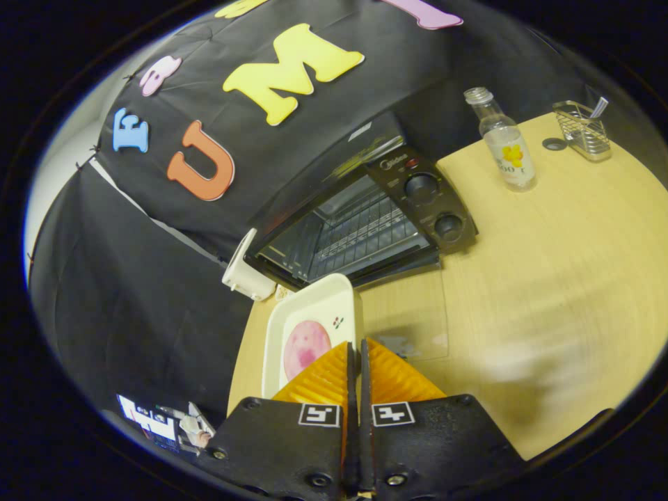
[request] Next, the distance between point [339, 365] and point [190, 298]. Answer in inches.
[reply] roughly 39.8 inches
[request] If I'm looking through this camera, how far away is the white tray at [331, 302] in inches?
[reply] roughly 7.9 inches
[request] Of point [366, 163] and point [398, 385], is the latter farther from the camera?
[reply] no
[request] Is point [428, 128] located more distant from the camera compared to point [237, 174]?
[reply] no
